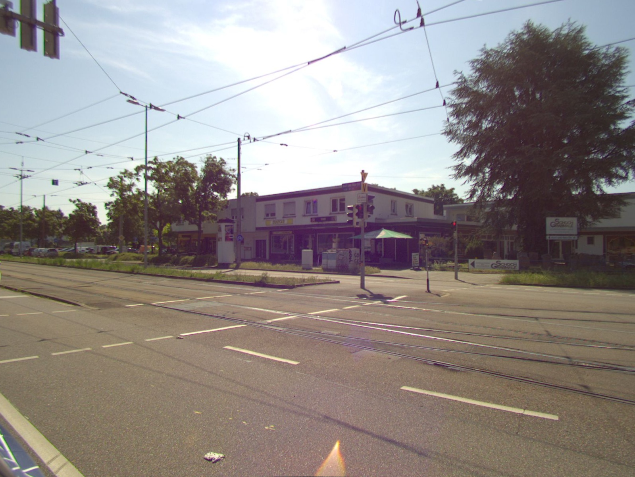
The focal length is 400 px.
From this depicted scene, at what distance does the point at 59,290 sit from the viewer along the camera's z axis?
14.8 meters

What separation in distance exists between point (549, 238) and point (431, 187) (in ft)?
107

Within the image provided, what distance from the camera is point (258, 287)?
53.1 ft

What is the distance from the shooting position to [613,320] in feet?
28.5

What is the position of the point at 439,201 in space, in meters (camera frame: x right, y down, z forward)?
(18.38, -5.47, 59.97)

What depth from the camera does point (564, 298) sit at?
515 inches

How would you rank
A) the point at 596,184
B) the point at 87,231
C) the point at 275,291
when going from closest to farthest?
the point at 275,291 → the point at 596,184 → the point at 87,231

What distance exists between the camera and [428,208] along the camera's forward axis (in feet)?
143

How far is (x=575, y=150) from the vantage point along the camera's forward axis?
27573 millimetres

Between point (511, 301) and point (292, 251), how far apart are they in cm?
3166

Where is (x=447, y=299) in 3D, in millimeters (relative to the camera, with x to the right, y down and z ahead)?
(4003, 1829, 12272)

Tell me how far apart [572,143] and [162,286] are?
28715mm

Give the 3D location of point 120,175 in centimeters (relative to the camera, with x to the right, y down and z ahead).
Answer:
(-2133, -658, 4263)

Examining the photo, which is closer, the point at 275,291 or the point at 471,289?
the point at 275,291

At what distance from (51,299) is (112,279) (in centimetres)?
876

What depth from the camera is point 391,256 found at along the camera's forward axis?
35.4m

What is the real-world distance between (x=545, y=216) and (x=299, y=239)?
74.1 ft

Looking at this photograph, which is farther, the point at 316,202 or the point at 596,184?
the point at 316,202

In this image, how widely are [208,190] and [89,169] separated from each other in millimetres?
19336

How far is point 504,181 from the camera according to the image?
36708 mm

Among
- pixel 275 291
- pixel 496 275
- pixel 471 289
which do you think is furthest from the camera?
pixel 496 275

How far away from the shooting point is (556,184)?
30.9 metres

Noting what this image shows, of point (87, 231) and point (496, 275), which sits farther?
point (87, 231)
